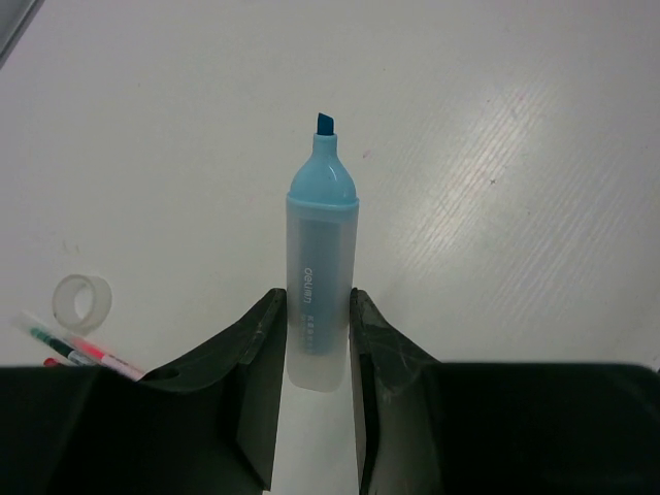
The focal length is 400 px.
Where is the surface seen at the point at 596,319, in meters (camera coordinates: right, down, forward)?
(0.187, 0.047, 0.283)

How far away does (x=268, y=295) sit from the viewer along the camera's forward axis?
136mm

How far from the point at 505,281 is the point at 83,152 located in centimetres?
42.2

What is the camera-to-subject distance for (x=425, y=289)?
314 millimetres

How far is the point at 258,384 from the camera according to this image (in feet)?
0.294

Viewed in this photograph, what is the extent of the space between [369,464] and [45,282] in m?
0.440

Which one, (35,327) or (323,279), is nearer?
(323,279)

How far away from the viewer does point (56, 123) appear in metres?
0.426

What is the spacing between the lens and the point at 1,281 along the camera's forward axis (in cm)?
41.3

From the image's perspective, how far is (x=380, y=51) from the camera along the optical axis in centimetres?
35.1

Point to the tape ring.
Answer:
(83, 300)

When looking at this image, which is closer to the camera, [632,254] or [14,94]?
[632,254]

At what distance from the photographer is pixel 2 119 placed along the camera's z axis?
0.445 m

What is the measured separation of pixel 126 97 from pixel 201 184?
0.135 meters

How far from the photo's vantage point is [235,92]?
0.379m

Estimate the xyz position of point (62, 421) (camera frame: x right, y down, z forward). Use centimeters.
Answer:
(-2.2, 1.4, 3.2)

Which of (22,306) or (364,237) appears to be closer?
(364,237)

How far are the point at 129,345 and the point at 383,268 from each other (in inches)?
9.55

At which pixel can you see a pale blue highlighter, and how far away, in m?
(321, 278), 0.139 m
